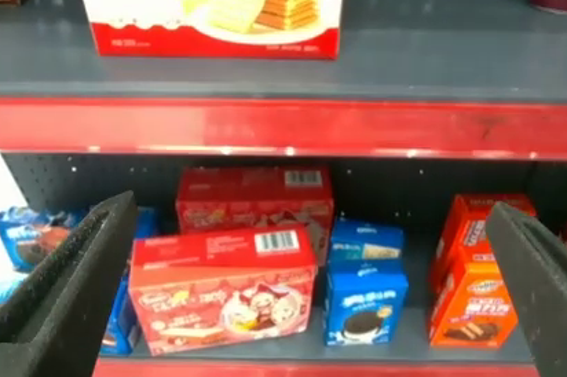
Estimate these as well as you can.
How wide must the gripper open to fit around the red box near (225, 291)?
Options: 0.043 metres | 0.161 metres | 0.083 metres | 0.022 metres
0.161 metres
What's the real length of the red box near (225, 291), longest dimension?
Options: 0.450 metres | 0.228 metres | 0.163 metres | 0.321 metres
0.228 metres
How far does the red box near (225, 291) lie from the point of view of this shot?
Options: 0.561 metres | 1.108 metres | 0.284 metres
0.561 metres
